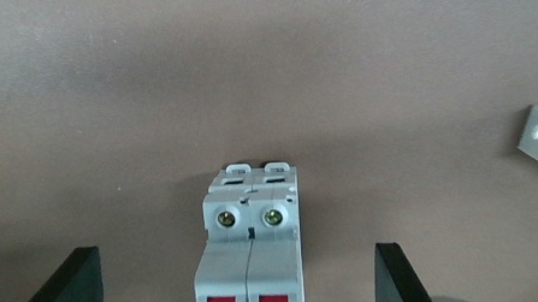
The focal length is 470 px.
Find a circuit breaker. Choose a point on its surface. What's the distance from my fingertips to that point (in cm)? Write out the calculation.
Where the fingertips would meet: at (238, 253), depth ≈ 16.4 cm
Circuit breaker: at (249, 273), depth ≈ 15.7 cm
Ahead = object depth − fingertip depth = 15.7 − 16.4 = -0.7 cm
Right of the fingertips ≈ 0.4 cm
Down from the fingertips ≈ 0.4 cm
Distance = √(ahead² + right² + down²) = √((-0.7)² + 0.4² + 0.4²) = 0.9 cm
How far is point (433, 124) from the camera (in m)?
0.206
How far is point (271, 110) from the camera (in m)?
0.209
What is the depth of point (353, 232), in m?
0.217
